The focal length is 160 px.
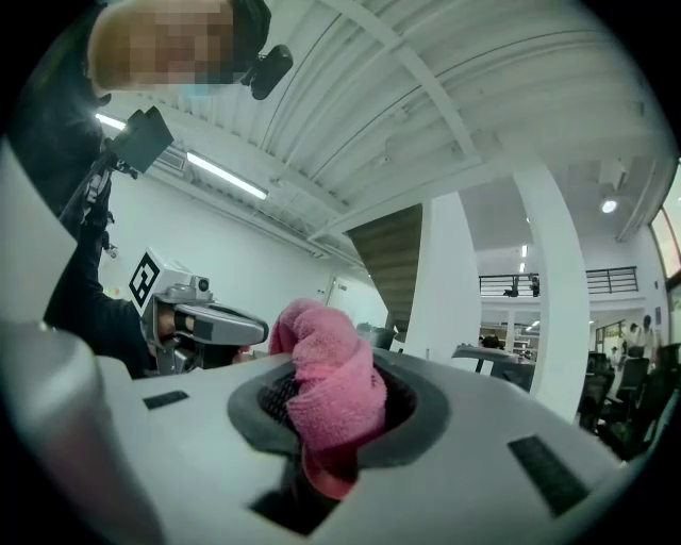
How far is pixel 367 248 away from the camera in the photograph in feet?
8.98

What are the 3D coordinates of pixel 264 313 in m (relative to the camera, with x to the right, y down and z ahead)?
(-1.498, 0.879, 3.041)

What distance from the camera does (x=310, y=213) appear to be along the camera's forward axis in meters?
2.72

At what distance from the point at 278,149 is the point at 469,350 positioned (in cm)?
273.5

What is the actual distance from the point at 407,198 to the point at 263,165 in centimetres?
169.2

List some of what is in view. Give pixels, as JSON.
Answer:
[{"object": "pink cloth", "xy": [329, 389]}]

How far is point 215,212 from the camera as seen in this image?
2.55m

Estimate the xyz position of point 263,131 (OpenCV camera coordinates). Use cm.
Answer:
(-81.7, -151.4, 133.8)

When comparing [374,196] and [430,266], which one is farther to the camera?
[374,196]

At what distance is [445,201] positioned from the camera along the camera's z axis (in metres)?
1.71

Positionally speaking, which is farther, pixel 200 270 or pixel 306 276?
pixel 306 276

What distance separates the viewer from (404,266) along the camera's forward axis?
2427 millimetres

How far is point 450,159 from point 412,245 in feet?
4.00

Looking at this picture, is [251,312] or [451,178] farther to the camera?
[251,312]

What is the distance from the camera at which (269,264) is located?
10.431 ft

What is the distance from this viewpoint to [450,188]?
1209 mm

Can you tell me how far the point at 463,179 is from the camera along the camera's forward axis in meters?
1.06

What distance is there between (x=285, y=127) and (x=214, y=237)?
235.4cm
